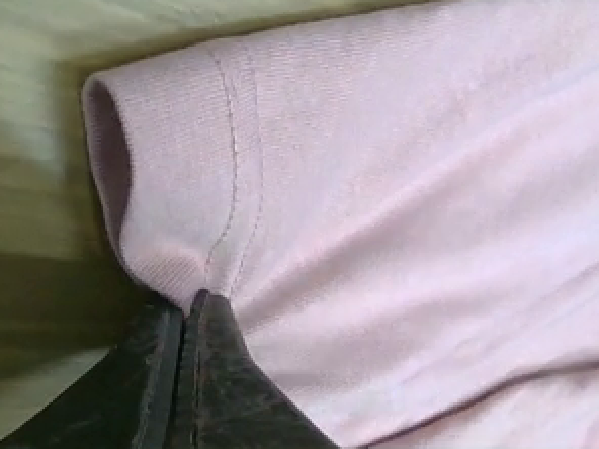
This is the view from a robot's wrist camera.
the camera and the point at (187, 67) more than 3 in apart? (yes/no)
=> yes
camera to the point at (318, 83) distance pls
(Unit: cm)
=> about 14.5 cm
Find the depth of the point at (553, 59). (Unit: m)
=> about 0.189 m
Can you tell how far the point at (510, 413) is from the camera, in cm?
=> about 24.9 cm
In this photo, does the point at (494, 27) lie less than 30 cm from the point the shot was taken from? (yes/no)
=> yes
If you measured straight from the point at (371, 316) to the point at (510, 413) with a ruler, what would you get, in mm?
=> about 89 mm
